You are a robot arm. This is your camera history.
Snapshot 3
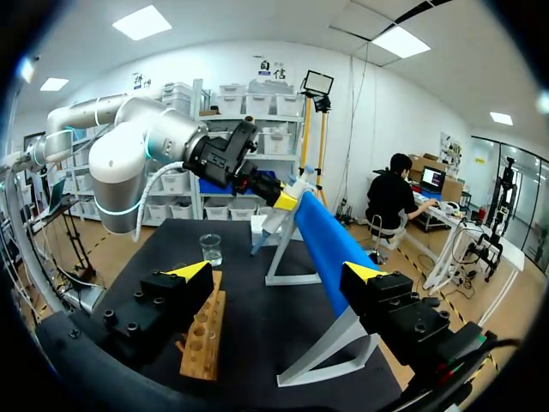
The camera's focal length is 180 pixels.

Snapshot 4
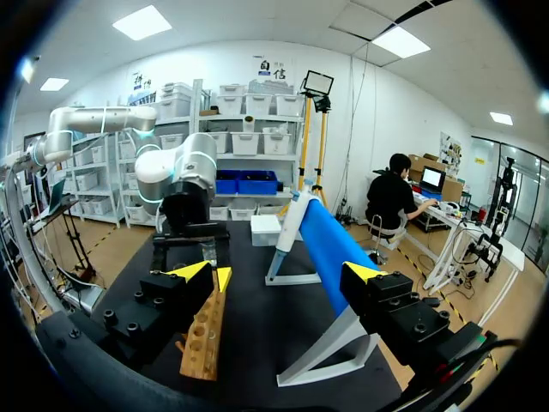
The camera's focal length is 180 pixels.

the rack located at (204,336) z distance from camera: 21cm.
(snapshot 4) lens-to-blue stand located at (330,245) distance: 22cm.
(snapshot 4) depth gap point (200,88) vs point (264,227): 88cm.
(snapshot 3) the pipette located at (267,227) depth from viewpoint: 34cm.
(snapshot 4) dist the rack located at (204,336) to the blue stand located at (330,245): 25cm.
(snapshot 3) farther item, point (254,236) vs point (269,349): Point (254,236).
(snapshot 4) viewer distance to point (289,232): 33cm.
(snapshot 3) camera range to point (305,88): 146cm.
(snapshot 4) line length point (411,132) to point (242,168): 298cm.
